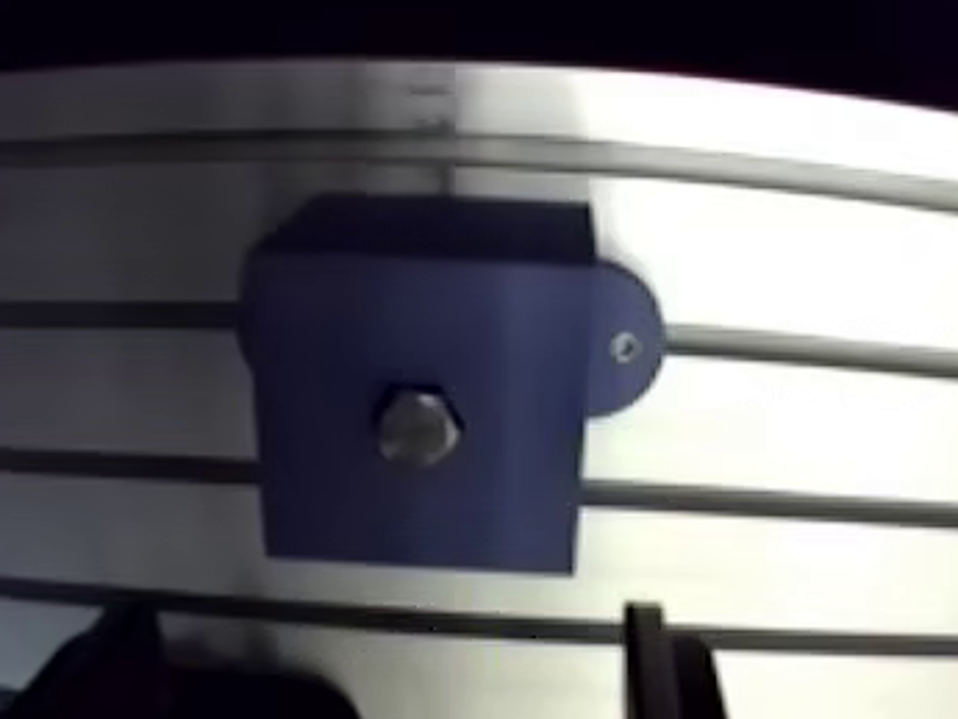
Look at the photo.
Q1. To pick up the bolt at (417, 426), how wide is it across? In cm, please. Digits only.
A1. 1.7

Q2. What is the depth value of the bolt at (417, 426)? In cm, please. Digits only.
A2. 22.7

